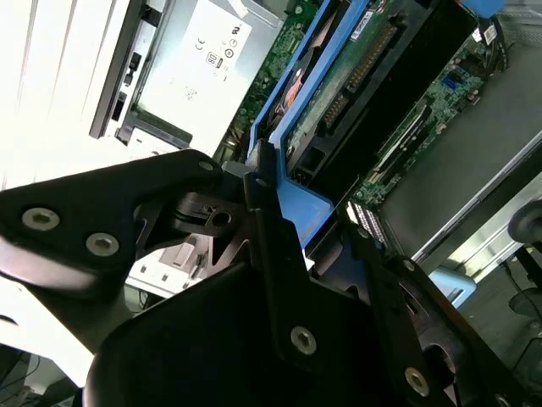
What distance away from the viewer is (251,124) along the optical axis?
0.437m

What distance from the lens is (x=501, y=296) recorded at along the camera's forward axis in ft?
5.830

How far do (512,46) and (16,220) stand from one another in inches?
19.83

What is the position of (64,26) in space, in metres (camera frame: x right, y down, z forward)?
(-0.242, -0.206, 0.390)

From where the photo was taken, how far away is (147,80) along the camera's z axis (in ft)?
0.888

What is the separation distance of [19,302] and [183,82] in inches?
9.38

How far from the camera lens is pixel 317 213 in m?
0.132

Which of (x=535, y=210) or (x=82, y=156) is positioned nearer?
(x=82, y=156)

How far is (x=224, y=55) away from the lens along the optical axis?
0.261 m

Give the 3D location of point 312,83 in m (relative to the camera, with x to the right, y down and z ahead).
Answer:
(0.019, -0.051, 0.146)

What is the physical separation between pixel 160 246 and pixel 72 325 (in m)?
0.039

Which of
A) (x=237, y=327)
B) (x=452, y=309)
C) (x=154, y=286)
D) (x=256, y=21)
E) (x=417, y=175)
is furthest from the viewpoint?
(x=154, y=286)

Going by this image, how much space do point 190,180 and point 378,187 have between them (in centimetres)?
42.3

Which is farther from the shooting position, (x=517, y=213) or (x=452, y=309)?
(x=517, y=213)

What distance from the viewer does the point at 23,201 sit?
68 millimetres

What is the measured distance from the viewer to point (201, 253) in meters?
0.552

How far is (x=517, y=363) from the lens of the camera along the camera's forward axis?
200.6cm

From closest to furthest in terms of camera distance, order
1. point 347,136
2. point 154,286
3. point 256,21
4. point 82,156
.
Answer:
1. point 347,136
2. point 256,21
3. point 82,156
4. point 154,286

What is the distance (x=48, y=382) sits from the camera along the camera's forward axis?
1950 millimetres

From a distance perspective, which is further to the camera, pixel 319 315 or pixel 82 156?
pixel 82 156

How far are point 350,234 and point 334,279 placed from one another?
0.058 ft

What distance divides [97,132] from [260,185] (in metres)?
0.224

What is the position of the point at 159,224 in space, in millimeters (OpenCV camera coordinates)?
(-33, 7, 100)
